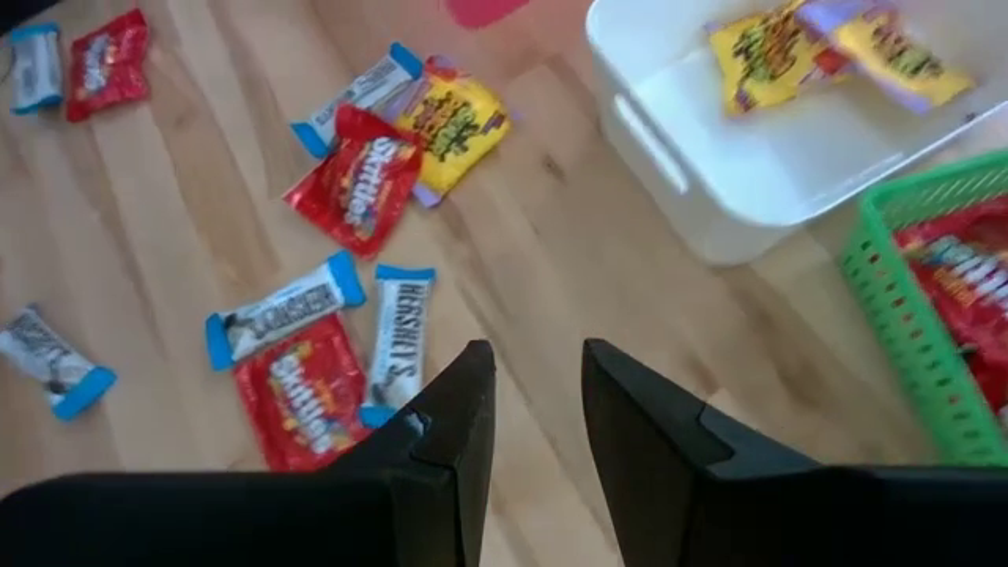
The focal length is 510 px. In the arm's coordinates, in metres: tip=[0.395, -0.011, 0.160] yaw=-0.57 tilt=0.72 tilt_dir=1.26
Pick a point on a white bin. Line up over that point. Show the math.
White bin: pixel (756, 189)
Going straight down, the gripper lands at: (591, 418)
Gap right in the image ≈ 0.095 m
Gap up in the image ≈ 0.118 m
Image right, in the arm's axes = (cos(yaw), sin(yaw)) = (cos(-0.57), sin(-0.57)) = (0.842, -0.540)
Image up, in the arm's axes = (-sin(yaw), cos(yaw)) = (0.540, 0.842)
Move = gap right × image right + gap up × image up = 0.095 × (0.842, -0.540) + 0.118 × (0.540, 0.842) = (0.144, 0.048) m
Goal = tip + move = (0.395, -0.011) + (0.144, 0.048) = (0.539, 0.037) m
Length of the move = √(0.144² + 0.048²) = 0.152 m
Already lined up (within 0.02 m)? 0.152 ≥ 0.02, so no
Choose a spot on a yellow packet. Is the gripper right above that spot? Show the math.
Yellow packet: pixel (449, 117)
Going straight down, the gripper lands at: (591, 418)
Gap right in the image ≈ -0.072 m
Gap up in the image ≈ 0.174 m
Image right, in the arm's axes = (cos(yaw), sin(yaw)) = (cos(-0.57), sin(-0.57)) = (0.842, -0.540)
Image up, in the arm's axes = (-sin(yaw), cos(yaw)) = (0.540, 0.842)
Move = gap right × image right + gap up × image up = -0.072 × (0.842, -0.540) + 0.174 × (0.540, 0.842) = (0.033, 0.185) m
Goal = tip + move = (0.395, -0.011) + (0.033, 0.185) = (0.428, 0.174) m
Length of the move = √(0.033² + 0.185²) = 0.188 m
Lined up (within 0.02 m)? 0.188 ≥ 0.02, so no
